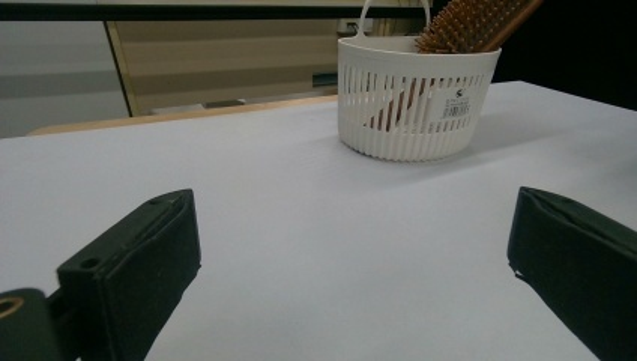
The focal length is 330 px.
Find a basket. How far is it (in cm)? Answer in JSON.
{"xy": [412, 94], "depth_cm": 28.1}
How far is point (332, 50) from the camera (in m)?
1.54
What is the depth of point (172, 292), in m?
0.08
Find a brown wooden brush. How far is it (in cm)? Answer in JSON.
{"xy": [472, 26], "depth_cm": 31.5}
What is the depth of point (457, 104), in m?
0.29
